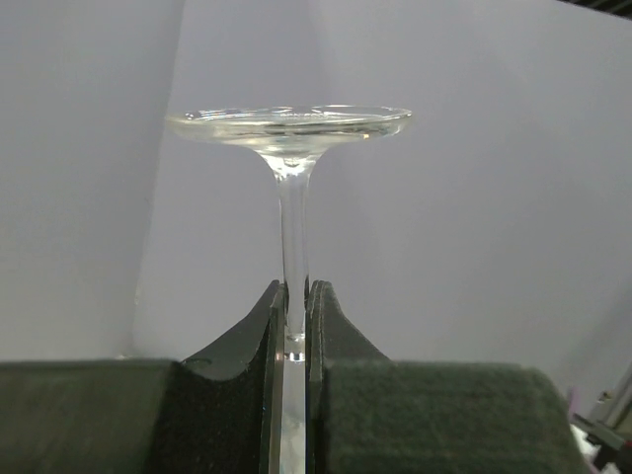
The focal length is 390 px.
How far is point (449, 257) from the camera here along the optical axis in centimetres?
74.5

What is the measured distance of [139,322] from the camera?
3.096ft

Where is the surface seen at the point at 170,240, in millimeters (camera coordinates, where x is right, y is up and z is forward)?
(-335, 4, 867)

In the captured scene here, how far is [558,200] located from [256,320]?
0.731 metres

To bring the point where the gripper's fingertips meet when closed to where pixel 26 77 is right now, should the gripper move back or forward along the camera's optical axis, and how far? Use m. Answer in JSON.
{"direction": "forward", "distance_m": 0.334}

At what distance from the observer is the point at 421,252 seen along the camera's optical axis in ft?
2.473

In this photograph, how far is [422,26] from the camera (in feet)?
2.140

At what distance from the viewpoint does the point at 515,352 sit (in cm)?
77.1

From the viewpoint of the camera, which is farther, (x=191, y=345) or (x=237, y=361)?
(x=191, y=345)

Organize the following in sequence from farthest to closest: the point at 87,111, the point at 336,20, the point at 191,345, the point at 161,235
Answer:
the point at 191,345 → the point at 161,235 → the point at 336,20 → the point at 87,111

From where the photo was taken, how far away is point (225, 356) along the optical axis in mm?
79

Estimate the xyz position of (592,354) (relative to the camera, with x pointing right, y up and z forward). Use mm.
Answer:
(529, -217, 743)

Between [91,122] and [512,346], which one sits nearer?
[91,122]

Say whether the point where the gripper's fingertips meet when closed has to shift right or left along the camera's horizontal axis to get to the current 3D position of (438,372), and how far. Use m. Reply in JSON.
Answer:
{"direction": "right", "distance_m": 0.017}

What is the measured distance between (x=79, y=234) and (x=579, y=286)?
2.986ft

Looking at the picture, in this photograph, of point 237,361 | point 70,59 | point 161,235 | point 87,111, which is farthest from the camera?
point 161,235

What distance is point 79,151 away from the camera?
609 mm

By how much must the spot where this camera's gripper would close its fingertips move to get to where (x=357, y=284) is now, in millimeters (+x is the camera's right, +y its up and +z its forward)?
(86, -69, 649)

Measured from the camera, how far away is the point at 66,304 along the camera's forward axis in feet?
2.311

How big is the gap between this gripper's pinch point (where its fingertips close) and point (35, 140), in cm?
56.1

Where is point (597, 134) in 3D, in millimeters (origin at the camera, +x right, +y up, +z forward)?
(466, 180, 641)

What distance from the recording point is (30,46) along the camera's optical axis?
0.475 meters

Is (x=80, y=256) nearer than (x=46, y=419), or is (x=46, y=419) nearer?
(x=46, y=419)

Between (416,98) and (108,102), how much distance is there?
0.522m

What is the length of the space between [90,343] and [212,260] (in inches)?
12.23

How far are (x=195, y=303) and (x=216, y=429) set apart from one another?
89.4cm

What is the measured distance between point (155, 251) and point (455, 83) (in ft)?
2.334
